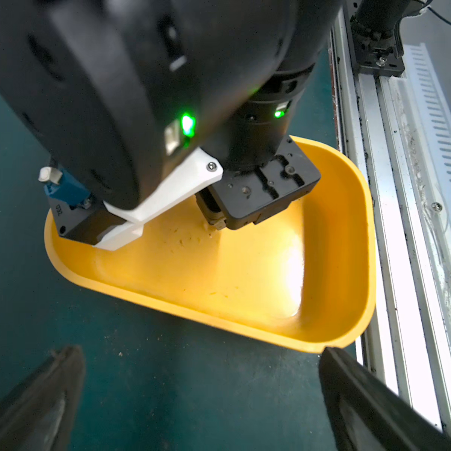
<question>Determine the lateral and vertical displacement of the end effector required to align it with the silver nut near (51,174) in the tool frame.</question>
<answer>Left 6.9 cm, up 5.2 cm.</answer>
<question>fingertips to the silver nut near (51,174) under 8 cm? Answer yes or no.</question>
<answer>No.</answer>
